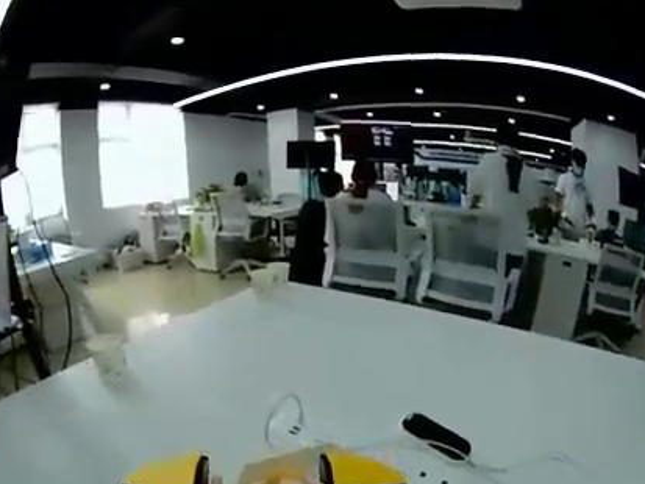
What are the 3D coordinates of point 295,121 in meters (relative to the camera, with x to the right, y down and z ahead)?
(-0.388, -2.110, 5.467)

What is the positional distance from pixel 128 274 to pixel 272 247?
1976mm

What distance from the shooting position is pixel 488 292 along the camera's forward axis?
1549 mm

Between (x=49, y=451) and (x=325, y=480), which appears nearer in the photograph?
(x=325, y=480)

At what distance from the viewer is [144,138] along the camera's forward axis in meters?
4.559

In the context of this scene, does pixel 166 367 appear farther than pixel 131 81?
No

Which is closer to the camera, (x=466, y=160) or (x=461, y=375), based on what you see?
(x=461, y=375)

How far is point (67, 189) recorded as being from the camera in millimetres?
3514

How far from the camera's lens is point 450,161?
535.3 centimetres

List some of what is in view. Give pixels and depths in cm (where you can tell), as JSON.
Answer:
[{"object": "white cable", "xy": [292, 420]}, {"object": "paper cup", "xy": [108, 355], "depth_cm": 47.6}]

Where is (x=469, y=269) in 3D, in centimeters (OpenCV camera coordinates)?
(76.8, 11.3, 160.4)

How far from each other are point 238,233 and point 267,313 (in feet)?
9.403

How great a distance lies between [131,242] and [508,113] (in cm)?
658.3

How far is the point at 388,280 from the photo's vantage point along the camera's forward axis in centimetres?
185.5

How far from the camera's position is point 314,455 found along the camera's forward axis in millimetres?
347

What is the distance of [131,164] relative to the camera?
4396 millimetres

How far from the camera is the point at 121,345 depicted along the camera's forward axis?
503 mm

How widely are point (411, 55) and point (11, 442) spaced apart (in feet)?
13.297
